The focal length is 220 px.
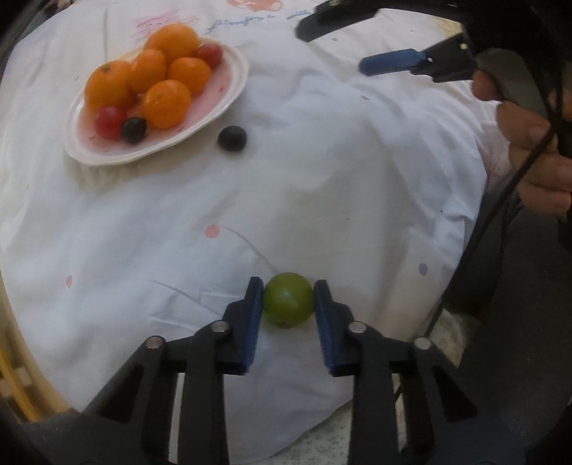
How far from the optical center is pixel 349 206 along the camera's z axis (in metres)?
0.152

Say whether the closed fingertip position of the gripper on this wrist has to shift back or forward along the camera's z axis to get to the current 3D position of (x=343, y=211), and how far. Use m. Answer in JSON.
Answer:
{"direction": "forward", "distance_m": 0.020}

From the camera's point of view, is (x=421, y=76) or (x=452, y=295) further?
(x=421, y=76)

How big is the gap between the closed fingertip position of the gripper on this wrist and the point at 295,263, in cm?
1.7

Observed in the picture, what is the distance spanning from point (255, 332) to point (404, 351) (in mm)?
62

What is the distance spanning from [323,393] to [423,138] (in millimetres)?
249

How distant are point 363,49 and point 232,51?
0.192 metres

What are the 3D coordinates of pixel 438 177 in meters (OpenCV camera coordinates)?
(0.151, -0.052, 0.178)

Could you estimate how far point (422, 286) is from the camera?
5.78 inches

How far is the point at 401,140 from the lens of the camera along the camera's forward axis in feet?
0.593

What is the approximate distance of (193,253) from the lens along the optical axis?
0.132m

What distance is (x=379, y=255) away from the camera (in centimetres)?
14.7

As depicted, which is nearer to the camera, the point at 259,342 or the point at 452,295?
the point at 259,342

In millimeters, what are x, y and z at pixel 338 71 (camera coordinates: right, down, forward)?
(60, -186, 204)

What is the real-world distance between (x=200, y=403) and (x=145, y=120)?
0.631 ft

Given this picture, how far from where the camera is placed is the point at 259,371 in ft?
0.379

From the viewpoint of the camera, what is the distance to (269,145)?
16.6cm

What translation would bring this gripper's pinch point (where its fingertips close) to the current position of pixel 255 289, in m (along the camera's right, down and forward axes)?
(-0.016, -0.004, -0.023)

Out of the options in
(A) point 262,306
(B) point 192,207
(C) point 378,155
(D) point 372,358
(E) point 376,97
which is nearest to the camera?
(D) point 372,358

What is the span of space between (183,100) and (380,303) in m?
0.217

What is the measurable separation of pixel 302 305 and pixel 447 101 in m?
0.330

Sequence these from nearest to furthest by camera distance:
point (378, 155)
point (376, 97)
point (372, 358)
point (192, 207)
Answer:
point (372, 358)
point (192, 207)
point (378, 155)
point (376, 97)

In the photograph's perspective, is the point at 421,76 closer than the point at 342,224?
No

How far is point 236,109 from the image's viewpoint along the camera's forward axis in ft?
0.565

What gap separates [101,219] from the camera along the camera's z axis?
0.123 metres

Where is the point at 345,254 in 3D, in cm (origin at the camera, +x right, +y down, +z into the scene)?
(3.9, 1.7, 14.4)

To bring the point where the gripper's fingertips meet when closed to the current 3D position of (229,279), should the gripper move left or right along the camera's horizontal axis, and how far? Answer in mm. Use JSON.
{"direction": "left", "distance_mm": 35}
